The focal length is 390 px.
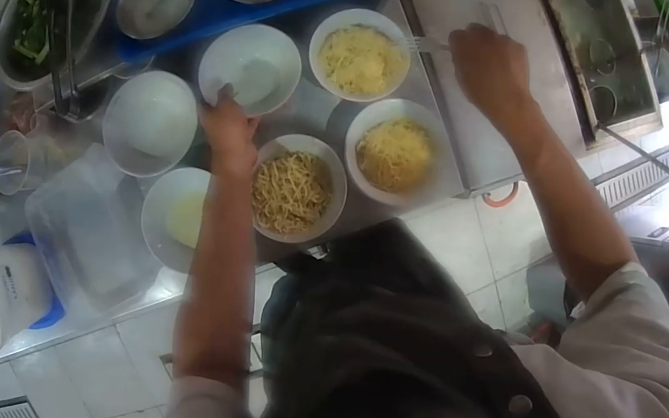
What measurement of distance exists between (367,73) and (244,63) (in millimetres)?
194

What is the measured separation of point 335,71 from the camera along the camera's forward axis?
1.844ft

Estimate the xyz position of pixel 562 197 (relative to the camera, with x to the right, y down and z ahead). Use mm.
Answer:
(233, -12, 346)

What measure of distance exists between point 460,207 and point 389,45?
1158 mm

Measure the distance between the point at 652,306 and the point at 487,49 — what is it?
0.319 meters

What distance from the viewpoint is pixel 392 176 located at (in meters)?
0.571

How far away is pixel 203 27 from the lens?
46.1 cm

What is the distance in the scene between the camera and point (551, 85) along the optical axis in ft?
2.225

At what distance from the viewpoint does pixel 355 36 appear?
545mm

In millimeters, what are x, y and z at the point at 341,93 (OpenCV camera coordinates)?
(7, -174, 564)

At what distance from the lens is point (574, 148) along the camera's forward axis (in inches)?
27.04

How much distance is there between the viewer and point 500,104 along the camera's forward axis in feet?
1.190

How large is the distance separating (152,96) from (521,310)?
1.745 meters

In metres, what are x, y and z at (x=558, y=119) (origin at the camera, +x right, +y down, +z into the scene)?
(0.461, -0.190, 0.688)

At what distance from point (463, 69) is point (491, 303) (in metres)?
1.511

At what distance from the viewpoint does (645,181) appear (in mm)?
1824

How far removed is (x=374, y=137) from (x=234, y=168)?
0.233 metres

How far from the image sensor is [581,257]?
1.130ft
